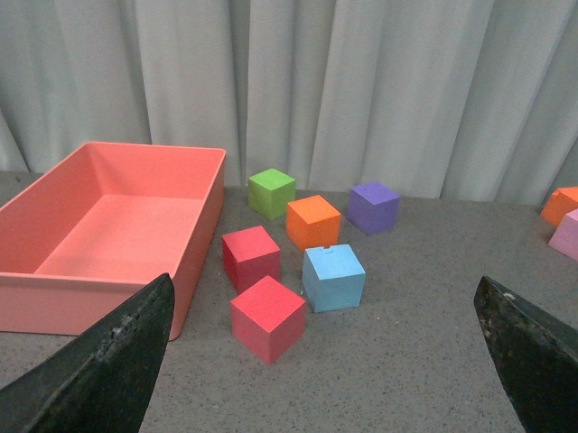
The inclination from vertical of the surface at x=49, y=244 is 3 deg.
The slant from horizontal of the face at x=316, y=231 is 90 deg.
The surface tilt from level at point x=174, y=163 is 89 deg.
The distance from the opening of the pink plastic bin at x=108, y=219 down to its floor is 3.9 inches.
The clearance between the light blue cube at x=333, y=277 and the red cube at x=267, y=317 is 1.5 inches.
